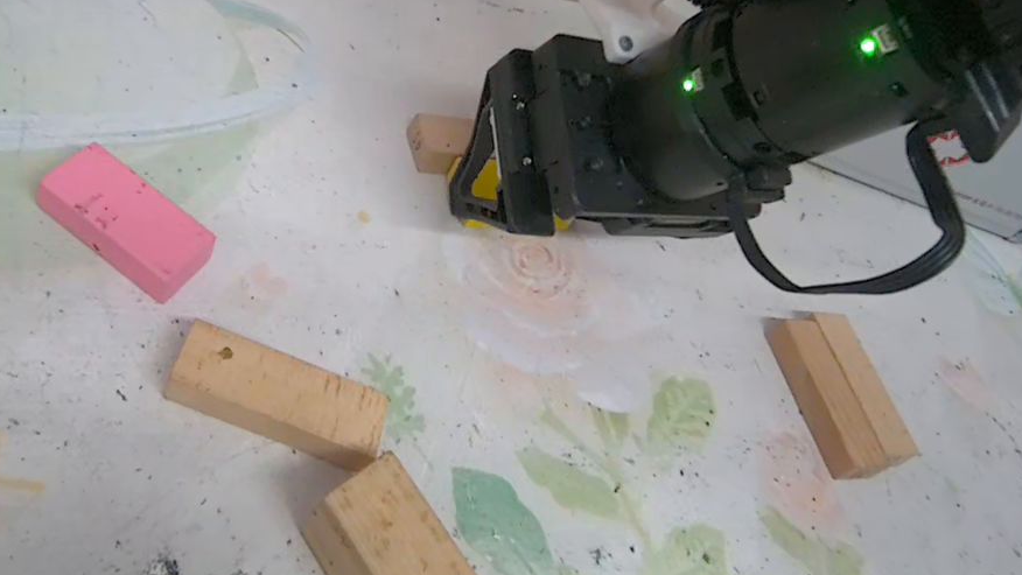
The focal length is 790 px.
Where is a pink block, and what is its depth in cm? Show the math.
Position in the image: (146, 237)
Edge pixels: (58, 167), (194, 274)
Span in the image = sqrt((194 - 58)^2 + (274 - 167)^2) = 173 px
Real span: about 6.3 cm
Distance from the camera = focal length * real span / span in the image = 790 * 6.3 / 173 = 28.8 cm
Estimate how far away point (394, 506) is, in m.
0.248
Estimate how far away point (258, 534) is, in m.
0.257
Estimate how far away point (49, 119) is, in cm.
32.2
